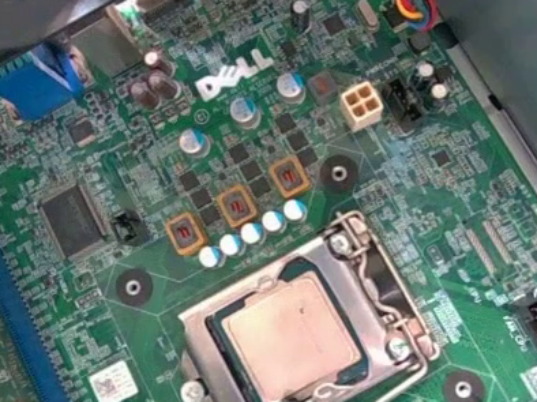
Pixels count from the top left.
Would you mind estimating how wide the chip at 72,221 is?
0.7 inches
